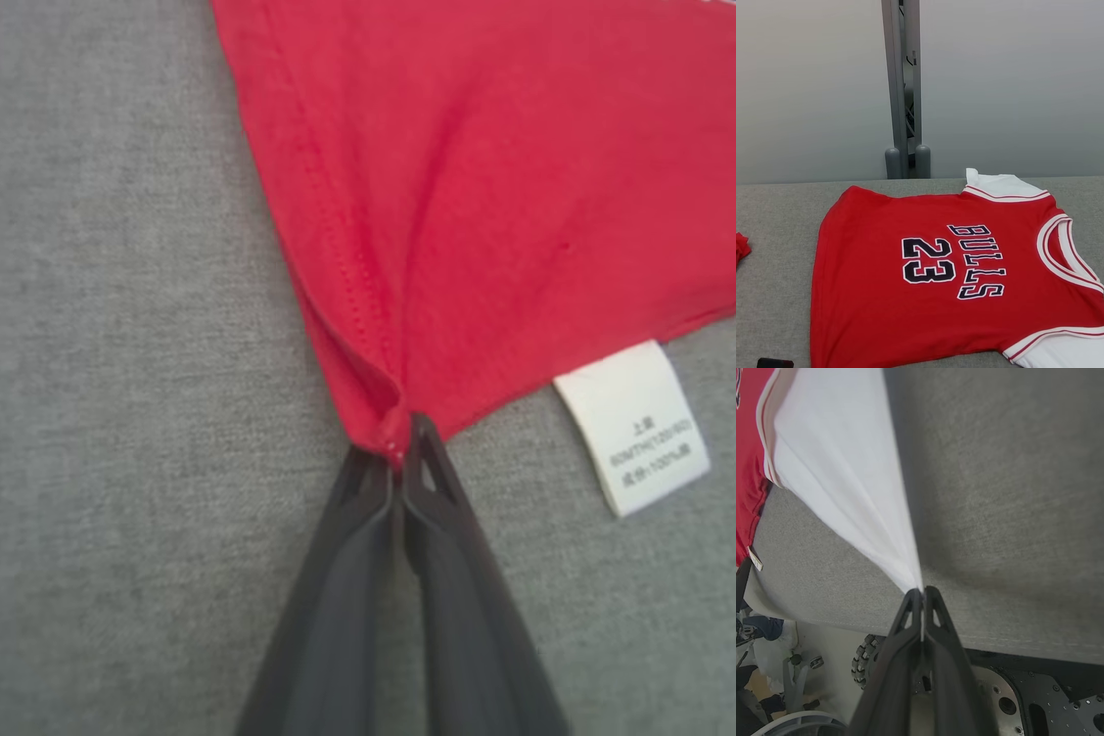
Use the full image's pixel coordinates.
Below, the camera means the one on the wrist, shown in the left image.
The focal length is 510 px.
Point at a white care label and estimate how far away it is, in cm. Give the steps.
Location: (632, 427)
Endpoints: (604, 357), (667, 495)
Size in pixels = √((667 - 604)² + (495 - 357)²) = 152 px
Physical size ≈ 3.1 cm
Depth = focal length · physical size / size in pixels = 510 · 3.1 / 152 = 10.4 cm
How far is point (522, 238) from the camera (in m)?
0.115
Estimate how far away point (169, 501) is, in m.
0.086
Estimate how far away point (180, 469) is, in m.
0.088
